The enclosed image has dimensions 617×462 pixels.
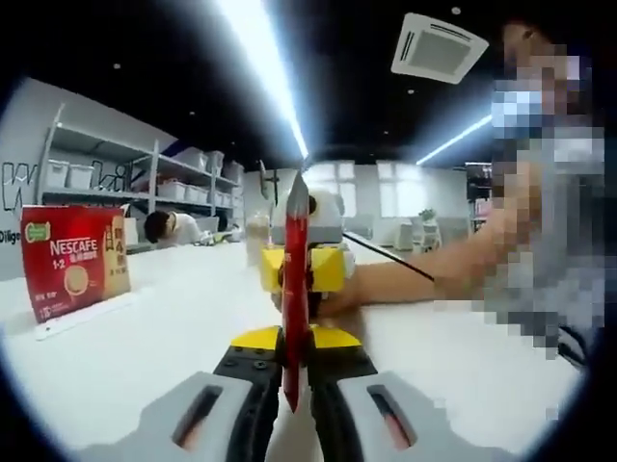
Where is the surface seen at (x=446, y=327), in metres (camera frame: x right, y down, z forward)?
(0.162, 0.107, 0.165)

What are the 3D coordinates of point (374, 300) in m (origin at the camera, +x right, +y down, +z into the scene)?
(0.104, 0.097, 0.265)

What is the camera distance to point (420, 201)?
4729 mm

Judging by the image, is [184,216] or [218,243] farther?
[184,216]

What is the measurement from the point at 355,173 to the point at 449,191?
113.86 inches

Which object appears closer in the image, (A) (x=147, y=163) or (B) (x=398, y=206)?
(A) (x=147, y=163)

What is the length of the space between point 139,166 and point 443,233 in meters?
3.741

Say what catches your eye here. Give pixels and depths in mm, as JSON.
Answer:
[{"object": "white bench", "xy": [145, 336], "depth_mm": 159}]

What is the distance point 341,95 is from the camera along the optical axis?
92.52 inches

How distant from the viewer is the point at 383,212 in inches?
191.75

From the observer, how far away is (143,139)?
6.908 ft

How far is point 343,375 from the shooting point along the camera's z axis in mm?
59

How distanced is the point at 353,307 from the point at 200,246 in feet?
3.406

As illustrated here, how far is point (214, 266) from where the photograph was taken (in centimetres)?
56.1

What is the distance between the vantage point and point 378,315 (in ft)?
0.756

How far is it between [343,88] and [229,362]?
293.7 centimetres

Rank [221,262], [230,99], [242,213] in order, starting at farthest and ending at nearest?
[242,213] → [230,99] → [221,262]

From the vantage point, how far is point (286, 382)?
0.275 ft
